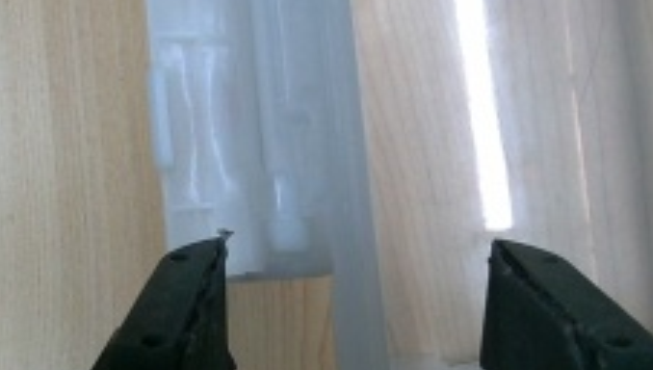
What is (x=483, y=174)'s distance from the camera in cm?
17.3

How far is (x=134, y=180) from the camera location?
0.578 ft

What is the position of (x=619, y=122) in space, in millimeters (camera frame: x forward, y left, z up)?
(173, -78, 16)

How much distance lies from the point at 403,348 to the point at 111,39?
12.0cm

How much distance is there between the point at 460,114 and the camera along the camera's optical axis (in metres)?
0.175

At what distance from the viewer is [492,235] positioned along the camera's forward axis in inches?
6.72

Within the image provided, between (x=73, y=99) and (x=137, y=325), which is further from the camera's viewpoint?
(x=73, y=99)

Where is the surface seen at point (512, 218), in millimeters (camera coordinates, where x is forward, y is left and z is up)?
(171, -50, -9)

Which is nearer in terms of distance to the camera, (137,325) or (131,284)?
(137,325)

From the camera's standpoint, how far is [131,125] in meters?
0.178

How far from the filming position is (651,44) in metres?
0.175

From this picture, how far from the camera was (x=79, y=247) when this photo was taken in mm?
174

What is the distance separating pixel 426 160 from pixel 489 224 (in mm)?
24

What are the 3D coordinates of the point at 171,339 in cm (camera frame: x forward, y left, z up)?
(7.2, 1.8, -1.8)

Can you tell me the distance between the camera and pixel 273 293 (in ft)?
0.560

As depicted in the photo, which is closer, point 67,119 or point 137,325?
point 137,325

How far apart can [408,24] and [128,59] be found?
0.079m

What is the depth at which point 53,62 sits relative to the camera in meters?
0.181

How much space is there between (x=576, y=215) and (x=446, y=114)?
0.044 metres

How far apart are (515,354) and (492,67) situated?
10.4 cm

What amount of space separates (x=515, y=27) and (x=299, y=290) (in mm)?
93
